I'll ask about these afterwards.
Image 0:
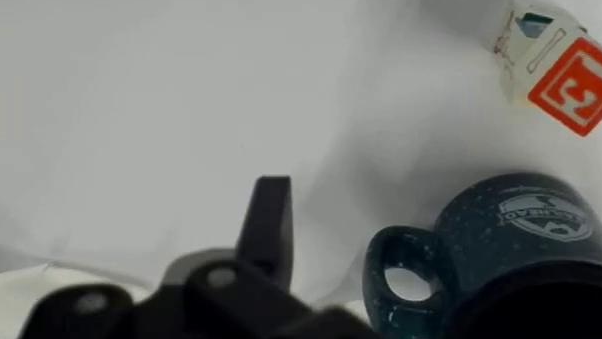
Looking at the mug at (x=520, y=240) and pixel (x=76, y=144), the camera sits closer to the mug at (x=520, y=240).
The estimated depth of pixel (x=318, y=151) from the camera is 384 millimetres.
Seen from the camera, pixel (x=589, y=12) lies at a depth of 339 millimetres.
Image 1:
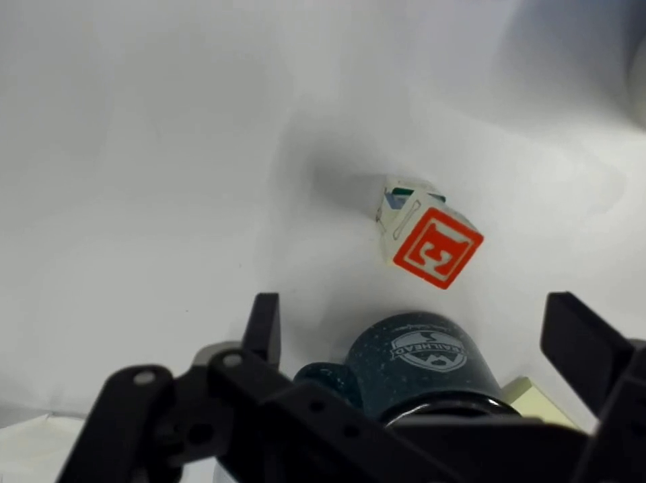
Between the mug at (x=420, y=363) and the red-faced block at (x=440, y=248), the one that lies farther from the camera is the mug.
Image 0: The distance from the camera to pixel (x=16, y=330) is 437 millimetres.
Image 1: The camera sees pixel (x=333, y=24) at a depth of 263 millimetres.
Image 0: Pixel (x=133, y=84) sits 374 millimetres from the camera.
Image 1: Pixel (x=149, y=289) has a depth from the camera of 317 millimetres.
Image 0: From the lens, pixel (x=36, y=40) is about 366 millimetres away.
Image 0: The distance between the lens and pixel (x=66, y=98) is 380 millimetres.
